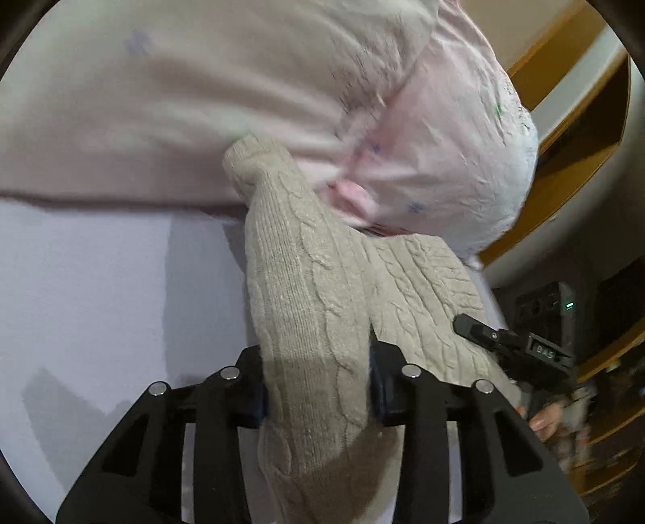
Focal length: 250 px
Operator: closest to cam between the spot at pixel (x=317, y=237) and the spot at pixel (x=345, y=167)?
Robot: Going with the spot at pixel (x=317, y=237).
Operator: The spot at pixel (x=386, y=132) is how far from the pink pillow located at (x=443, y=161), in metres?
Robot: Somewhere around 0.076 metres.
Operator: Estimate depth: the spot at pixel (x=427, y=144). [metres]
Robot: The spot at pixel (x=427, y=144) sits about 0.245 metres away.
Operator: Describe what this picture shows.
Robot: A black gripper holds a bunched-up cable-knit garment over a bed with a pale sheet and a pillow, while another black device and part of a hand are visible at the right.
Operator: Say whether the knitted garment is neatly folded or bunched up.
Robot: The knitted garment is bunched up between the gripper's jaws.
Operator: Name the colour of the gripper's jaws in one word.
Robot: Black
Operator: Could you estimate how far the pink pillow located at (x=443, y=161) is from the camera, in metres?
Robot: Its depth is about 0.256 metres.
